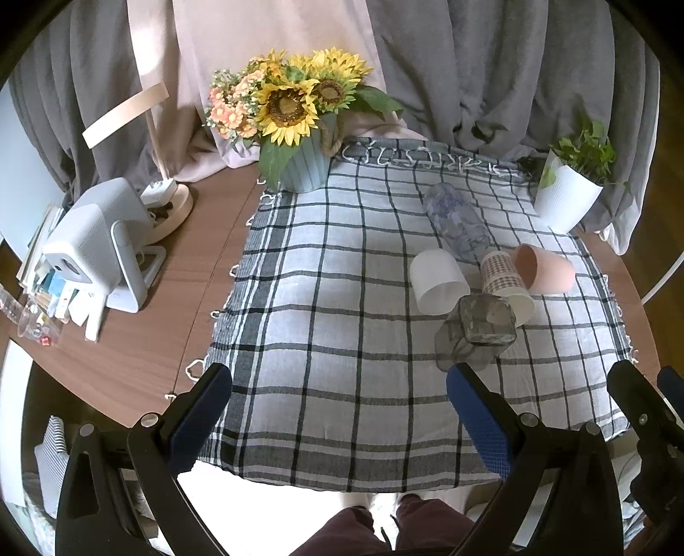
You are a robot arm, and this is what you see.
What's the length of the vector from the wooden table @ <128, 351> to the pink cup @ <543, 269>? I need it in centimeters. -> In the real scene, the wooden table @ <128, 351> and the pink cup @ <543, 269> are separated by 62.6 centimeters, point to point.
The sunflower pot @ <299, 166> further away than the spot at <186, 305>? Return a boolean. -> True
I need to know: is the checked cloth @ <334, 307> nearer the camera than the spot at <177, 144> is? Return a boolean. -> True
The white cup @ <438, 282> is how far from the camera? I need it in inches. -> The white cup @ <438, 282> appears at a camera distance of 10.9 inches.
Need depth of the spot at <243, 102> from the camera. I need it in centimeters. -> Along the camera's viewing axis, the spot at <243, 102> is 26.0 centimeters out.
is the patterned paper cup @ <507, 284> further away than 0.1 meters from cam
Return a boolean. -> True
